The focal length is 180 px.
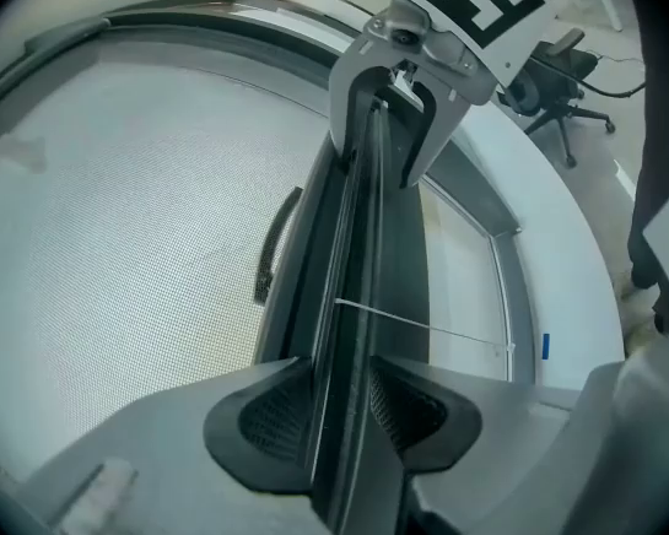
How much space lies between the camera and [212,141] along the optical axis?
0.621 ft

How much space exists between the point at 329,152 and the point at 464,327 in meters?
0.455

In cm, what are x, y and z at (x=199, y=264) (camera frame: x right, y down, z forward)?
(-12.6, -0.3, 15.0)

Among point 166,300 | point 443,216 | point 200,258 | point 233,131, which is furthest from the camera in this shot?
point 443,216

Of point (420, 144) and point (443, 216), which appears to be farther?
point (443, 216)

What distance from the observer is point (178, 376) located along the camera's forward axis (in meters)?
0.114

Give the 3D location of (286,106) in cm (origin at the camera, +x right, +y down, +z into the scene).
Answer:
(-9.1, -30.5, 27.6)

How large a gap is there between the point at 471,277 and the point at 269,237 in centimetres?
53.0

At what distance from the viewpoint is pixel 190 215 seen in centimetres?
15.7

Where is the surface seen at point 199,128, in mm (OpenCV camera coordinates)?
(-188, -192, 185)

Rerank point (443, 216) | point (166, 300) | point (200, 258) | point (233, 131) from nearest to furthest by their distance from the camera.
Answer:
point (166, 300) < point (200, 258) < point (233, 131) < point (443, 216)

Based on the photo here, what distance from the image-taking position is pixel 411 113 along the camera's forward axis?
0.961 ft

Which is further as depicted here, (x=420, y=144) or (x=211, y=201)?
(x=211, y=201)

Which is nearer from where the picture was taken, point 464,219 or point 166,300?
point 166,300

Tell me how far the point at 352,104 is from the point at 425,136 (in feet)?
0.230

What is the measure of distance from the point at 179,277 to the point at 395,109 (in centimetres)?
44.4

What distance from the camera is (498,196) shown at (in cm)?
43.5

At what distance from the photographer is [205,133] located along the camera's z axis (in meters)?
0.187

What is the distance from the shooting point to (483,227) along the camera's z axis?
1.849 feet

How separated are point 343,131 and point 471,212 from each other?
586 millimetres

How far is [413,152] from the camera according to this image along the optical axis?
0.147m

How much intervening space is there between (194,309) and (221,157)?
0.182 meters

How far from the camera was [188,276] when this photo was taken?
0.469 feet
